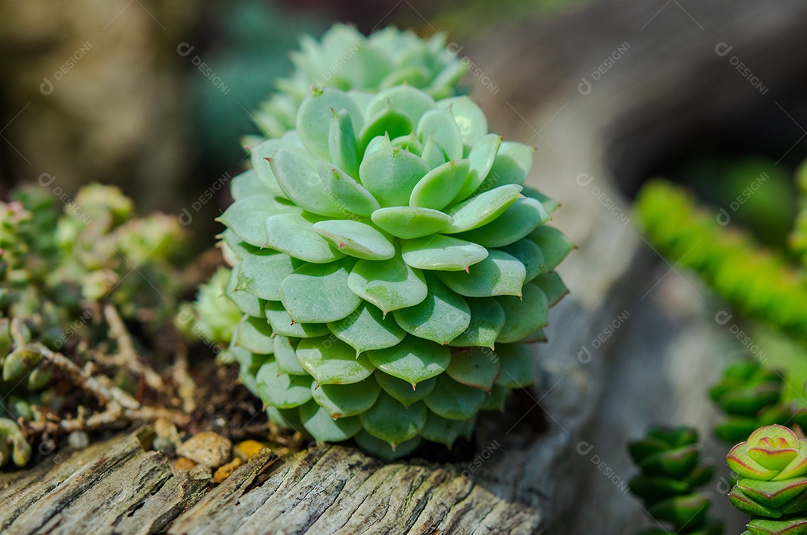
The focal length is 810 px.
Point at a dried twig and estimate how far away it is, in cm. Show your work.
Location: (128, 350)
Edges: (103, 307), (154, 390)
Size in pixels = √((154 − 103)² + (390 − 307)²) = 97 px
Real size ≈ 2.7 cm
Distance = focal length × real size ÷ size in pixels = 810 × 2.7 ÷ 97 = 22.5 cm
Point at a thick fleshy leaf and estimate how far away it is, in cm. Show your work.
Location: (509, 224)
Edges: (456, 236), (543, 209)
Size in pixels = √((543 − 456)² + (236 − 209)²) = 91 px
Real size ≈ 2.0 cm
Distance = focal length × real size ÷ size in pixels = 810 × 2.0 ÷ 91 = 17.8 cm
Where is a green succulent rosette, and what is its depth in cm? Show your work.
Location: (387, 269)
Edges: (371, 450), (406, 84)
Size in pixels = √((406 − 371)² + (450 − 84)²) = 368 px
Real size ≈ 8.2 cm
Distance = focal length × real size ÷ size in pixels = 810 × 8.2 ÷ 368 = 18.0 cm
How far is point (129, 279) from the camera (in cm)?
23.6
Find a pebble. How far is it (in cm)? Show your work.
Location: (207, 448)
Edges: (177, 447), (232, 450)
Size in pixels = √((232 − 177)² + (450 − 447)²) = 55 px
Real size ≈ 1.3 cm
Distance = focal length × real size ÷ size in pixels = 810 × 1.3 ÷ 55 = 19.1 cm
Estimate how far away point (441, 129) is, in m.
0.19
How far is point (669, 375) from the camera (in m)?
0.31
